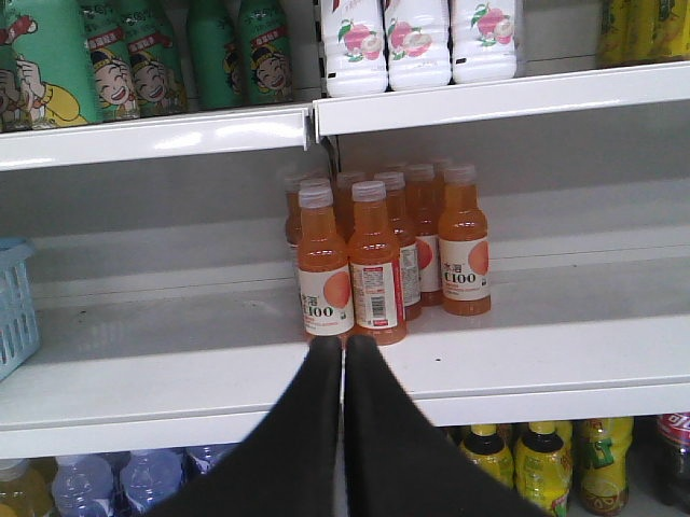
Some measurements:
[request] Not the pixel distance, the real one: how far is the spot at pixel (x=653, y=143) from the spot at pixel (x=553, y=470)? I need it in m. Digits only.
[reply] 0.501
[request] I need the actual distance from the spot at pixel (x=592, y=192) to the spot at pixel (x=520, y=237), not the on-screen one. I need it in m. Digits only.
[reply] 0.127
[request] What's the z-distance of the spot at pixel (x=553, y=470) from the camera? I need it in m. Digits only.
[reply] 0.632
[request] Is the spot at pixel (x=520, y=237) further away from the camera than the spot at pixel (x=459, y=312)? Answer yes or no.
[reply] yes
